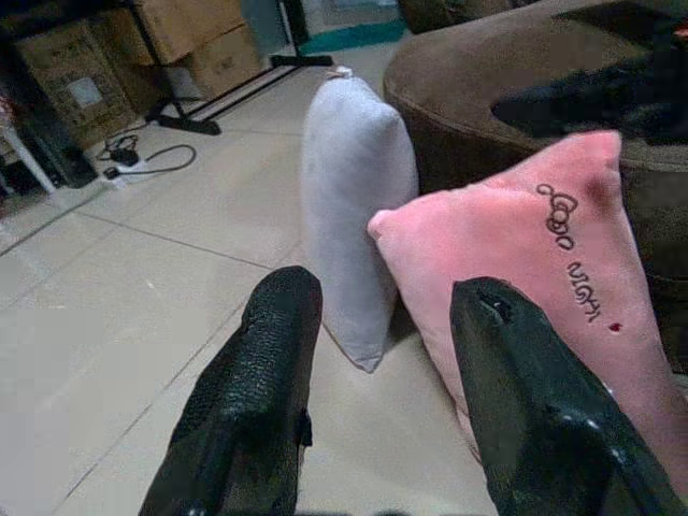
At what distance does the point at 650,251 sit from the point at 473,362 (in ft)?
1.437

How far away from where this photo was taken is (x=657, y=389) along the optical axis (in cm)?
40.6

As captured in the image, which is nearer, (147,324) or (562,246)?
(562,246)

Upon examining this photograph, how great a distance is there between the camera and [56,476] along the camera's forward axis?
666 millimetres

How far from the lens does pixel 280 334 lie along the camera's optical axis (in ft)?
0.231

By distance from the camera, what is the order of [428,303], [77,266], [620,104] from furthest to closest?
[77,266] → [428,303] → [620,104]

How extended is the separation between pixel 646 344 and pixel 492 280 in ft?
1.284

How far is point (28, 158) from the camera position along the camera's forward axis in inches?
51.23

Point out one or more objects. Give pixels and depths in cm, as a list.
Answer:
- pink pillow (538,268): 39.2 cm

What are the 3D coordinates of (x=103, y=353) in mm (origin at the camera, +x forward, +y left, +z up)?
(830, 472, -178)

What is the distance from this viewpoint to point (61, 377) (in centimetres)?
80.8

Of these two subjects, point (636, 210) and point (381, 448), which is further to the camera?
point (381, 448)

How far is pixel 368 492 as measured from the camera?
557 mm

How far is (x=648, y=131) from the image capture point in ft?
0.851

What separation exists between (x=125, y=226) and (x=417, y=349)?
86.1 centimetres

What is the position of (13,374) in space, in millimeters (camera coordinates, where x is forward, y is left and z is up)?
(836, 649, -220)

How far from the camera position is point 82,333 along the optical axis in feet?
2.876

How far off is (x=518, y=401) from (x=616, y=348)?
40.0 centimetres
